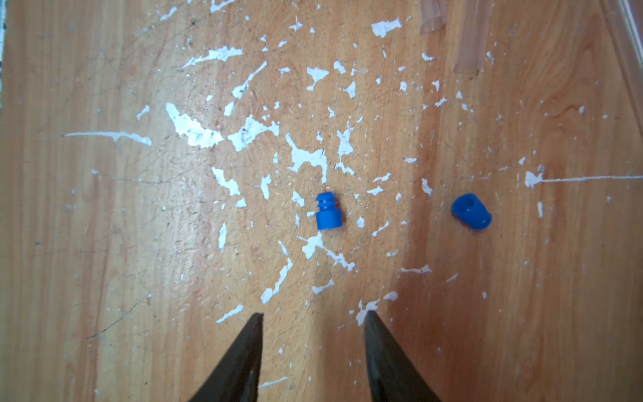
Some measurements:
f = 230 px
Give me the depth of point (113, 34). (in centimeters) The camera is separated from point (113, 34) by 13.8cm.
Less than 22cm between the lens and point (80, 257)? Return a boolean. True
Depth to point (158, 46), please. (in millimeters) The z-distance from the camera to point (158, 46) is 140mm.
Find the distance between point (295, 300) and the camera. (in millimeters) Point (295, 300) is at a depth of 149mm.
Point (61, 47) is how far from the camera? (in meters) Relative to the camera, point (61, 47) sits at a depth of 0.136m.
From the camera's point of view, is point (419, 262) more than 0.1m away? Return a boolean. True
